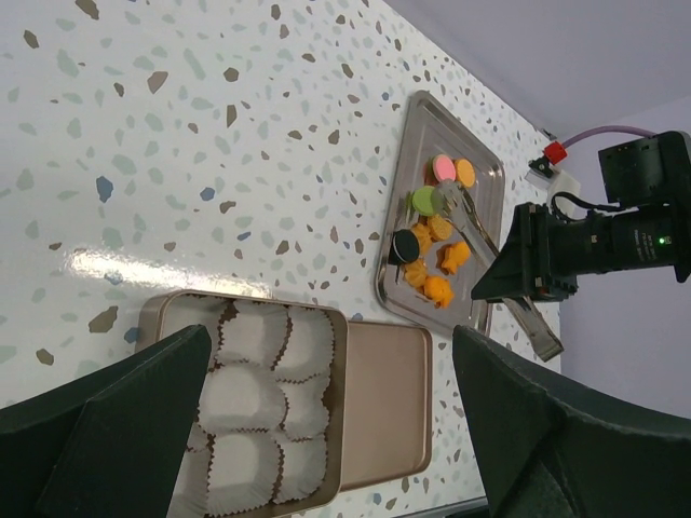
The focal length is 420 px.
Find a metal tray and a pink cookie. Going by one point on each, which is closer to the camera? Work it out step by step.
Metal tray: pixel (387, 432), depth ≈ 51.8 cm
Pink cookie: pixel (443, 164), depth ≈ 63.7 cm
Compare the depths: 51.8 < 63.7
Answer: metal tray
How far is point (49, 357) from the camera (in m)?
0.31
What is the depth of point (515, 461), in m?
0.09
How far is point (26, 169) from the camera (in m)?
0.31
